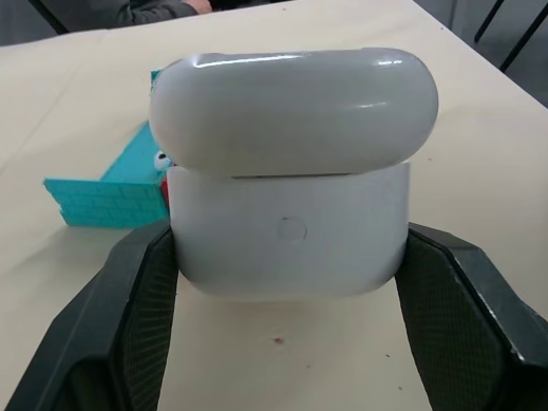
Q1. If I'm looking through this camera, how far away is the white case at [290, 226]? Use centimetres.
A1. About 8.5 centimetres from the camera.

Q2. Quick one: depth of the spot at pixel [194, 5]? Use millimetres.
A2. Around 948 millimetres.

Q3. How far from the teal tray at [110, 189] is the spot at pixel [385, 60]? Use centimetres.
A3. Somewhere around 19.5 centimetres.

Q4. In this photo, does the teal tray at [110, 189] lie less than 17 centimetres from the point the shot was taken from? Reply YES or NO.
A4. NO

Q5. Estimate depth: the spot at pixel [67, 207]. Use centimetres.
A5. 25.4 centimetres.

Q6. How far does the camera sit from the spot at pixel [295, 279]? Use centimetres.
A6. Around 8.8 centimetres.

